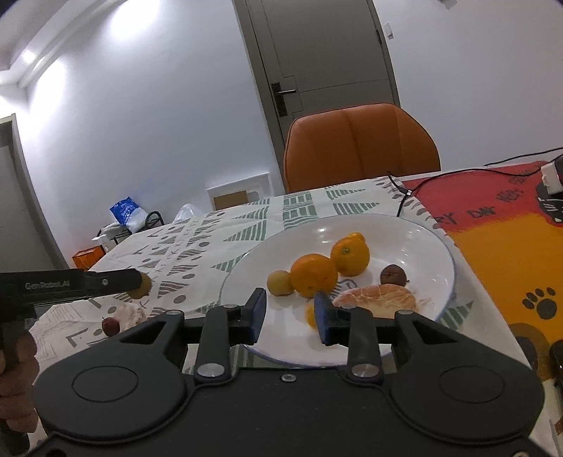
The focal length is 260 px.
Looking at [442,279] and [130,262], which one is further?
[130,262]

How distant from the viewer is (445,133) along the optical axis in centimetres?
106.6

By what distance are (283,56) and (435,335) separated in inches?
70.58

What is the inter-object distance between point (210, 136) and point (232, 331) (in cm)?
181.0

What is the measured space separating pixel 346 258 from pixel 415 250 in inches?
2.77

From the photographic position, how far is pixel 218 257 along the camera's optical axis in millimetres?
378

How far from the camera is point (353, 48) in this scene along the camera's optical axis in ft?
4.503

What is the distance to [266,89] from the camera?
153.0 cm

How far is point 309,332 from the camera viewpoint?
210 mm

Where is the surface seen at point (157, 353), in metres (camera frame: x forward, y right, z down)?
(0.060, -0.036, 0.033)

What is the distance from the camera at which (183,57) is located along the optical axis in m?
1.418

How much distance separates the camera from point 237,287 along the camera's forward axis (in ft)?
0.810

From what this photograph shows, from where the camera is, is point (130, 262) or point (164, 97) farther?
point (164, 97)

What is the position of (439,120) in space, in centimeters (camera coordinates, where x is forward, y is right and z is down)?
(107.8, 75.8, -56.1)

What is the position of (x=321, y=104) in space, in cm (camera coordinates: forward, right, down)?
(156.0, 20.9, -82.8)

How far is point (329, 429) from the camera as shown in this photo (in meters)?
0.039

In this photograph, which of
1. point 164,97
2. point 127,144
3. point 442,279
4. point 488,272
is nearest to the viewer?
point 442,279

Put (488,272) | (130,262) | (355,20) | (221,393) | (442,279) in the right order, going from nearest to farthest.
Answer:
(221,393) → (442,279) → (488,272) → (130,262) → (355,20)

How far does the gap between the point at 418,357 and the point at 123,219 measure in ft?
7.020

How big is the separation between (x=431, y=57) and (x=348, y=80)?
66.3 cm

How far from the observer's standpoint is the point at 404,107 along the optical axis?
4.745 ft

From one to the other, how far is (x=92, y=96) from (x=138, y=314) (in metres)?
2.266

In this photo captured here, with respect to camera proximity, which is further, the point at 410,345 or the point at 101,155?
the point at 101,155
